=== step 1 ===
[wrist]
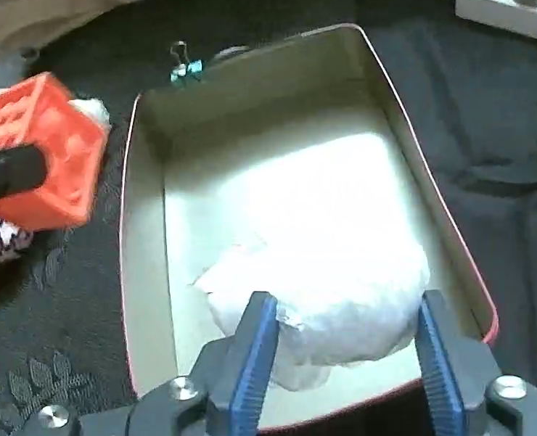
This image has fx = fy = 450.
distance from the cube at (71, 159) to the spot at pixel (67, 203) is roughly 2.0 centimetres
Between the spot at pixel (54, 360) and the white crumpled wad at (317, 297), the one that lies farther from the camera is the spot at pixel (54, 360).
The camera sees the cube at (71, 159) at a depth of 19.0 centimetres.
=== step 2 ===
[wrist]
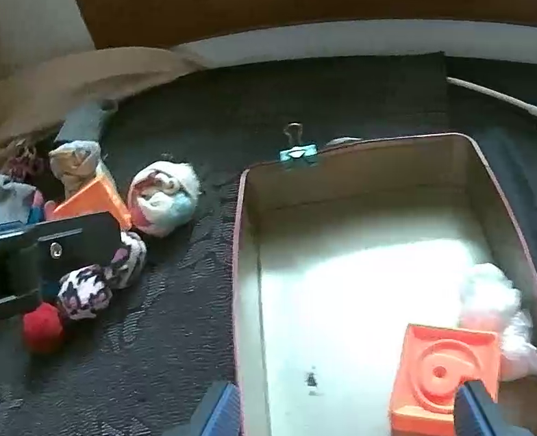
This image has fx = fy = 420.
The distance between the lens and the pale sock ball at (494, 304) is 21.5 centimetres.
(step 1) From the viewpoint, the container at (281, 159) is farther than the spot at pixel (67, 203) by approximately 13.5 centimetres.
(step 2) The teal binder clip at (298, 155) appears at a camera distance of 30.5 centimetres.
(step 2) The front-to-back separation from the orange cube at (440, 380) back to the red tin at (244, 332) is 5.7 centimetres.
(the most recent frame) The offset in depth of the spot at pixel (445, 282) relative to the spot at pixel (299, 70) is -23.1 centimetres.
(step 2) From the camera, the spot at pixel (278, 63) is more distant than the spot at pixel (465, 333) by 33.4 centimetres.
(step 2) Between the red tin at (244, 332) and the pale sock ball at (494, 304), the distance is 14.9 centimetres.
